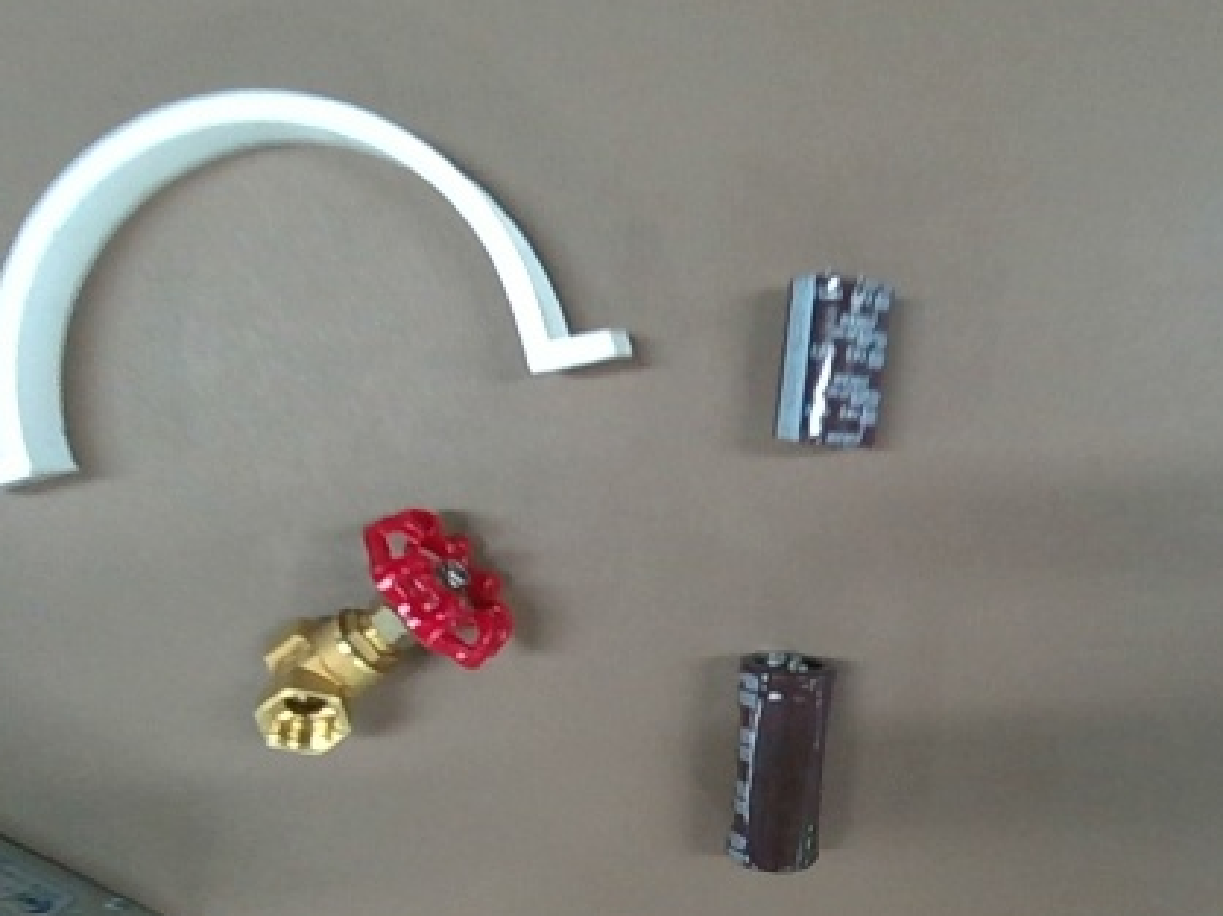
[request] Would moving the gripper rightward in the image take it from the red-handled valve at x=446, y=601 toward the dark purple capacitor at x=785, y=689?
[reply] yes
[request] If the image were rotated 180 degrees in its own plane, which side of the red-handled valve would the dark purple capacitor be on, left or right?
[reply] left
